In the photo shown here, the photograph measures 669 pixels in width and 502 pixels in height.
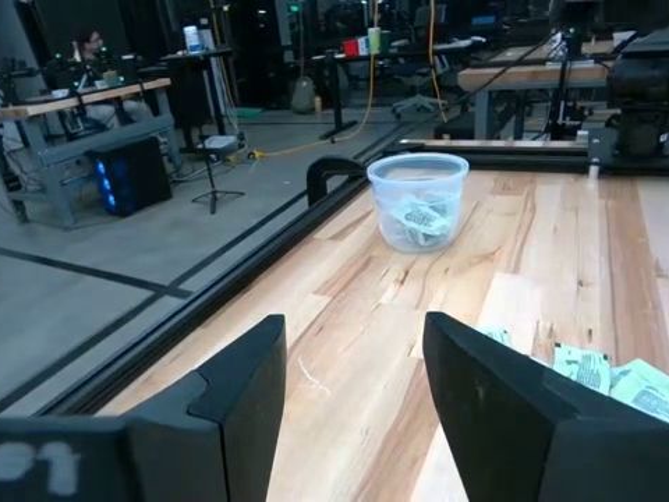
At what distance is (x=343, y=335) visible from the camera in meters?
0.37

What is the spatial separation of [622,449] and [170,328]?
0.37 metres

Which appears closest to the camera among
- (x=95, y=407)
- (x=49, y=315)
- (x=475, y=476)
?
(x=475, y=476)

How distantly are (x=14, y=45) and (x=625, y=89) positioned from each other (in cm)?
473.3

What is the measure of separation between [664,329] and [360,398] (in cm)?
23.5

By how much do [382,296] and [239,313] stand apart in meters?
0.13

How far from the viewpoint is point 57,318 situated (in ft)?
6.46

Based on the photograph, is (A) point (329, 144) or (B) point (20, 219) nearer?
(B) point (20, 219)

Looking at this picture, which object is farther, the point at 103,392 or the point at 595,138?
the point at 595,138

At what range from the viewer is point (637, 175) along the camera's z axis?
0.62 meters

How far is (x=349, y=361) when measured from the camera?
34.1 centimetres

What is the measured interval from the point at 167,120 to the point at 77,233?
42.56 inches

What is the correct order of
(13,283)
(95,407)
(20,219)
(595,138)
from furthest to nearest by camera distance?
(20,219) → (13,283) → (595,138) → (95,407)

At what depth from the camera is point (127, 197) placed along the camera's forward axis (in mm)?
3180

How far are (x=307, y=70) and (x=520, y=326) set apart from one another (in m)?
5.04

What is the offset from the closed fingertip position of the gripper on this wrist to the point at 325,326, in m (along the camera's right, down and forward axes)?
(-0.014, 0.044, 0.273)

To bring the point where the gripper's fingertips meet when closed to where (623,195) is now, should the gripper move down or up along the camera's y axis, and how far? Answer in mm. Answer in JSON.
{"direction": "up", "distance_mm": 89}

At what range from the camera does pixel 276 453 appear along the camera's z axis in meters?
0.27

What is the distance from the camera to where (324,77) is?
494.8cm

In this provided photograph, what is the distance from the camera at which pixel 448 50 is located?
345.2 centimetres

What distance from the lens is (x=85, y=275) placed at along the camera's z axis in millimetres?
2340

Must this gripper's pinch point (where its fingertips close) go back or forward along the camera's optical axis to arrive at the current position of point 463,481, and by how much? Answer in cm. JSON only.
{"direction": "back", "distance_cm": 2.3}

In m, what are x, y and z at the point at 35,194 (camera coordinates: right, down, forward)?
(-2.222, -0.419, 3.253)

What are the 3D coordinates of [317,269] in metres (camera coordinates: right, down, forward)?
(-0.019, 0.020, 0.476)

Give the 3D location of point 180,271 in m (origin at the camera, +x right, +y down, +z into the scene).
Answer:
(-0.791, 0.105, 2.284)

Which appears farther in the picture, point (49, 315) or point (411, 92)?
point (411, 92)

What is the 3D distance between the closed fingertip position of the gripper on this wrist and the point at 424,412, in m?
0.20
